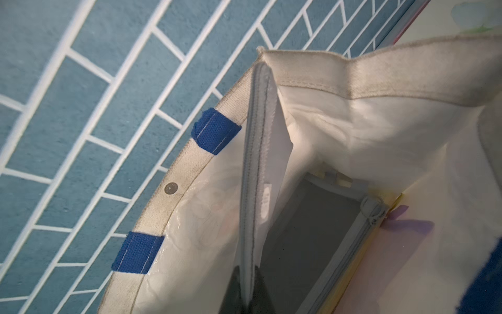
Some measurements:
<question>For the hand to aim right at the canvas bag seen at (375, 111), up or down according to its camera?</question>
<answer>Judging by the wrist camera, the tool tip reaches alignment with the canvas bag seen at (375, 111) by moving up.</answer>
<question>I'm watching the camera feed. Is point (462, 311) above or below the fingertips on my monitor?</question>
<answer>Point (462, 311) appears below the fingertips in the image.</answer>
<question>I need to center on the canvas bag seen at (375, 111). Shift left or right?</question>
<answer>To grasp the canvas bag seen at (375, 111), the jaws have to slide right.</answer>
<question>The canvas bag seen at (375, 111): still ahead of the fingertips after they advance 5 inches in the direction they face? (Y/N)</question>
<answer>N</answer>
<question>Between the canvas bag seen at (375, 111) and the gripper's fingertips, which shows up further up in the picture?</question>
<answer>The canvas bag seen at (375, 111) is further up in the picture.</answer>
